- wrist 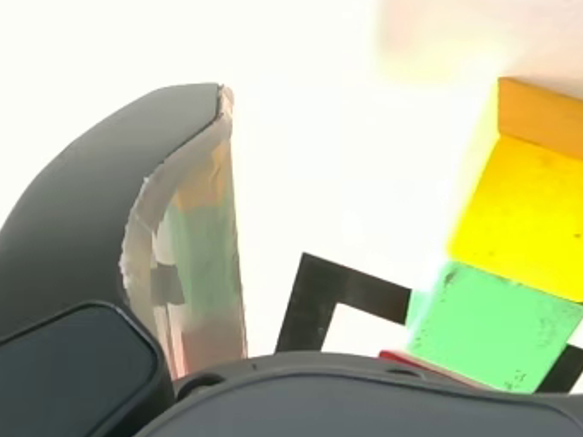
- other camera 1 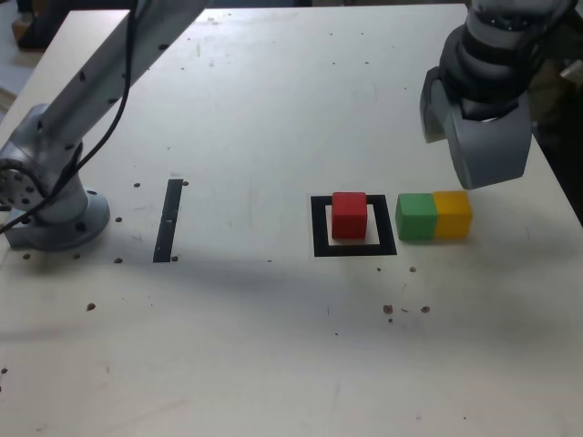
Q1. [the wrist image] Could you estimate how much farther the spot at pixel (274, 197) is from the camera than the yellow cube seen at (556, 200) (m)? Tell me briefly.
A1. Just about 0.073 metres.

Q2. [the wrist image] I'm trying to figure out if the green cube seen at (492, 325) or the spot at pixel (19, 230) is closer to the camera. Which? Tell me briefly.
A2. The spot at pixel (19, 230), it seems.

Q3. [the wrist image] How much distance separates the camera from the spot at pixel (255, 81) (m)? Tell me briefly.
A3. 0.222 metres.

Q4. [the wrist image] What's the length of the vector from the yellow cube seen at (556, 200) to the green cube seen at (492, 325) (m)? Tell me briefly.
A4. Somewhere around 0.047 metres.

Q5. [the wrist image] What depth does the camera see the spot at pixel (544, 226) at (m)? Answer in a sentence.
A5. Its depth is about 0.178 metres.

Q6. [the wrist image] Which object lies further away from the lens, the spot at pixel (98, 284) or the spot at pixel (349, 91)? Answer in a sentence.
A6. I think the spot at pixel (349, 91).

